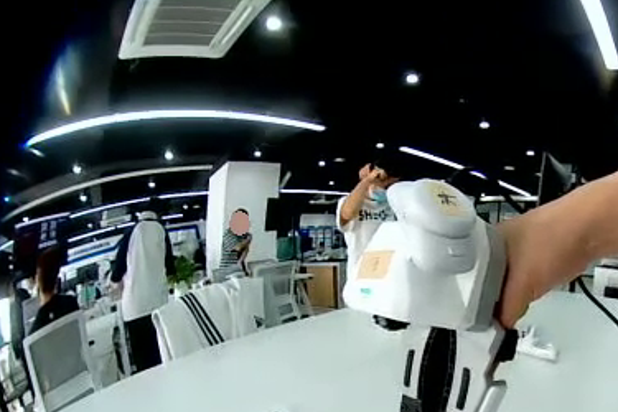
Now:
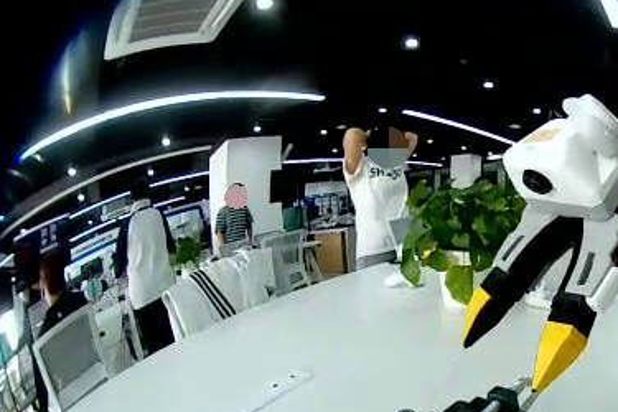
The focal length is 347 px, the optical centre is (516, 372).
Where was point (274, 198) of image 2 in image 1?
[269, 226]
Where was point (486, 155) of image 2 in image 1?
[480, 196]
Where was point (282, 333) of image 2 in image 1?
[268, 367]
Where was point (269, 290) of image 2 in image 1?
[258, 321]
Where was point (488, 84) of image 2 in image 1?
[484, 124]
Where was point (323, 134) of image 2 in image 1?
[321, 165]
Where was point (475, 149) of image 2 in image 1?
[468, 190]
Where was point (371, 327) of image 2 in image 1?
[358, 368]
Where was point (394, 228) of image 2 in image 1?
hidden
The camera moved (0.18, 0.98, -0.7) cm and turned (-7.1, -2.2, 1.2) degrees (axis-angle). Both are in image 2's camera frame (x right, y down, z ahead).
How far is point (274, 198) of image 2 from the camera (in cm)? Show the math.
Match in image 1: (269, 226)
Lens distortion: too large to triangulate
Depth by eye: about 264.3 cm
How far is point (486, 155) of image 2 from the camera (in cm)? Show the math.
Match in image 1: (480, 196)
Lens distortion: too large to triangulate
Depth by eye: about 512.0 cm
